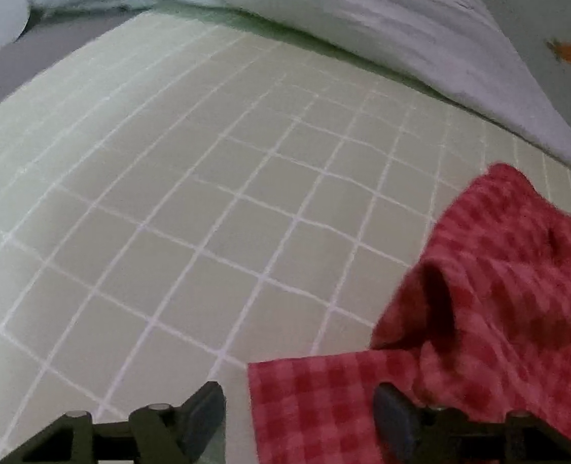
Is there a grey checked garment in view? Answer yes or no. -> no
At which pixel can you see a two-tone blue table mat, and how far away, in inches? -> I don't see a two-tone blue table mat.
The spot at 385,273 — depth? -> ~8.3 inches
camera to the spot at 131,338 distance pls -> ~6.6 inches
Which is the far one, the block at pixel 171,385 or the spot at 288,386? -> I'd need a view that shows the block, and this one doesn't.
